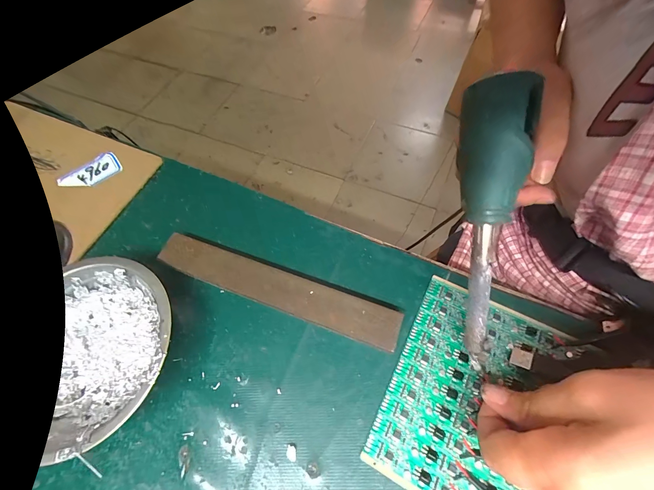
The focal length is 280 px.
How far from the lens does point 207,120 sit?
103.3 cm

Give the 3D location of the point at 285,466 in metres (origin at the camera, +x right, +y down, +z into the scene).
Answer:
(-0.028, 0.148, 0.186)

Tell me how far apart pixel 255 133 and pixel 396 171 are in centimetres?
57.5

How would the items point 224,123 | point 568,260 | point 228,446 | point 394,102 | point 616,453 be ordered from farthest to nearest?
point 394,102 → point 224,123 → point 568,260 → point 228,446 → point 616,453

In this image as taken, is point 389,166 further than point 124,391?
Yes

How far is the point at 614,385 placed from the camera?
0.13 metres

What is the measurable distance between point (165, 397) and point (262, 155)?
0.96 m

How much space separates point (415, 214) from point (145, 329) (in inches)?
38.76

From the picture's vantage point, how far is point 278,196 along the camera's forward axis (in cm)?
104.3

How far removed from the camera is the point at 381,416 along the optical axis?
19.4 cm

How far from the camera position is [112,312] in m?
0.23

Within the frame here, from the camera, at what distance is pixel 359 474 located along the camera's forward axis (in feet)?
0.60

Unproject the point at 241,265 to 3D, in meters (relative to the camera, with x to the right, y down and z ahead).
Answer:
(-0.072, 0.017, 0.232)

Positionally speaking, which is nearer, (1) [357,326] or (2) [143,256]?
(1) [357,326]

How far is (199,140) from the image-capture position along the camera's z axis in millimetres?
1032

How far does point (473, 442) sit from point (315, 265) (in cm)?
16.7

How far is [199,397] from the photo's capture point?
8.11 inches

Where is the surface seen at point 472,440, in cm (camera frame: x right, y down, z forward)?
(9.7, 13.0, 18.5)

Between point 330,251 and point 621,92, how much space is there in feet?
0.72

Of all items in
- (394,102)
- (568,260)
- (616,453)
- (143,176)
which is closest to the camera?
(616,453)

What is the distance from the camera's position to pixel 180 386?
0.21m

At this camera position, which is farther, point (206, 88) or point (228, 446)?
point (206, 88)

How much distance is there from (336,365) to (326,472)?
65 mm
